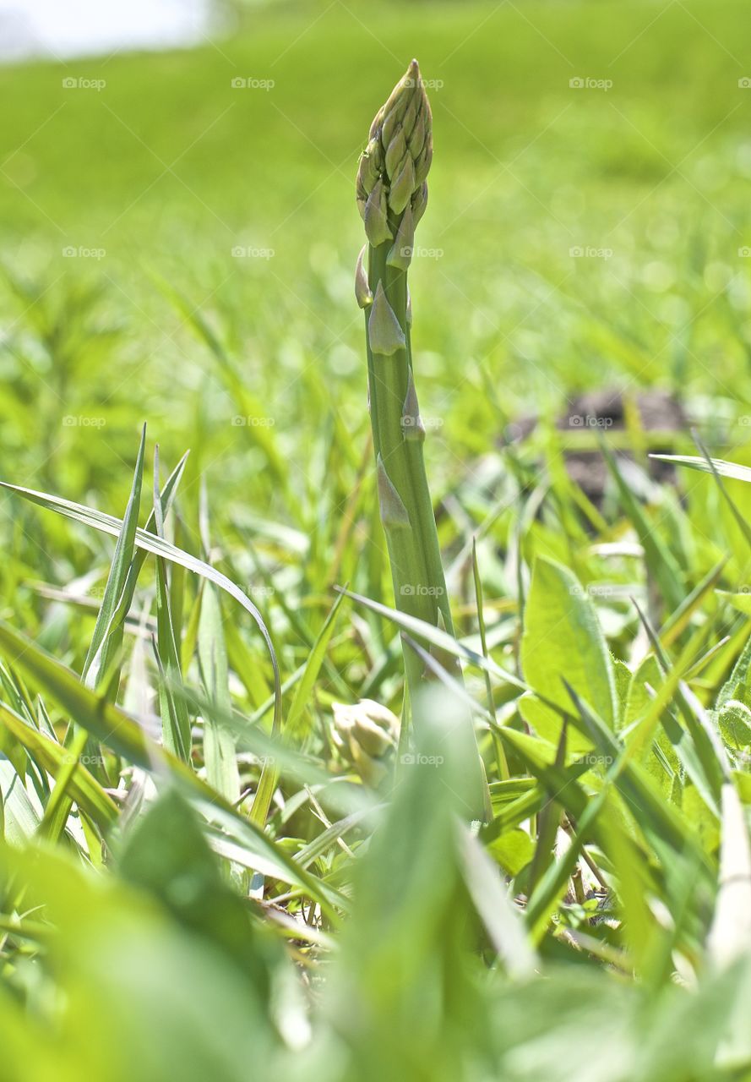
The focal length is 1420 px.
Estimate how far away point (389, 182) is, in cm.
28.9
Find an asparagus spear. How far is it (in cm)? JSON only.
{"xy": [394, 352], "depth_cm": 28.5}
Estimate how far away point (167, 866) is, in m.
0.221
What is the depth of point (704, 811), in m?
0.284
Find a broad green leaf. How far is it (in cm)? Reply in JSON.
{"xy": [563, 653], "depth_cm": 32.7}
